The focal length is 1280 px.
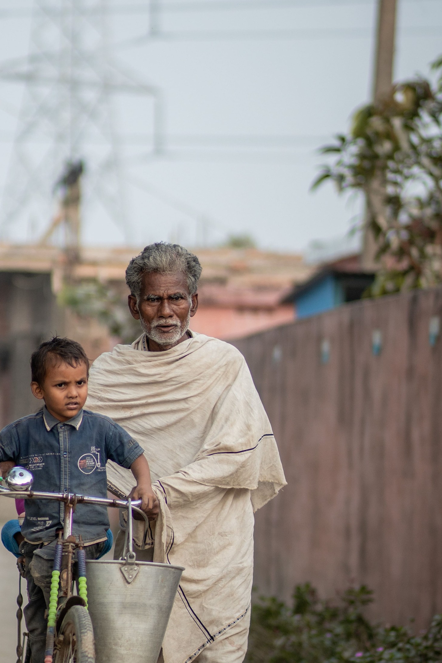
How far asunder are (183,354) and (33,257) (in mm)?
22734

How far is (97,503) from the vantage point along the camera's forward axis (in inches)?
158

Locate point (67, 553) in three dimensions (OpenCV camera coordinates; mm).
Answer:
(-487, 703, 4026)

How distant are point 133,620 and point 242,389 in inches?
42.4

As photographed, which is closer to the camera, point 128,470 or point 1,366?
point 128,470

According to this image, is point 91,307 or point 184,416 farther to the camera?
point 91,307

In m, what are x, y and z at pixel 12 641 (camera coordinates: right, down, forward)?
(-1.58, 2.36, 9.60)

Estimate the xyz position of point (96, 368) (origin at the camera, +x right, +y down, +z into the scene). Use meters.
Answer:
(-0.45, 0.13, 4.66)

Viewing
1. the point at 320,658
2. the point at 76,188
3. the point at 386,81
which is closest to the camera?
the point at 320,658

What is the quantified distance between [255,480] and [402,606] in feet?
11.6

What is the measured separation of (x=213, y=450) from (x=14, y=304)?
25408mm

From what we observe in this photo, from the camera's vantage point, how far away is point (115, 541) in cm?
467

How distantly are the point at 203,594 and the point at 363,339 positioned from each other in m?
4.67

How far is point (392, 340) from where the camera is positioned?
27.4ft

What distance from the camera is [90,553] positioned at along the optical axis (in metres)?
4.26

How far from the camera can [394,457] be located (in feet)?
26.6

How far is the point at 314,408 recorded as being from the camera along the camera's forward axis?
9.94m

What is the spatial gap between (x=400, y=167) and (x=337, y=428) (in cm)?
221

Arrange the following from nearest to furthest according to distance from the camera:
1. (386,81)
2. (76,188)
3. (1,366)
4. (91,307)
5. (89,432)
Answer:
(89,432) → (386,81) → (91,307) → (76,188) → (1,366)

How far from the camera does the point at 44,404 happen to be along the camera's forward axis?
167 inches

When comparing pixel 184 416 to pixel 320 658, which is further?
pixel 320 658

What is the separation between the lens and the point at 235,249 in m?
27.5

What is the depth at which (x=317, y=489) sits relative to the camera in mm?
9690
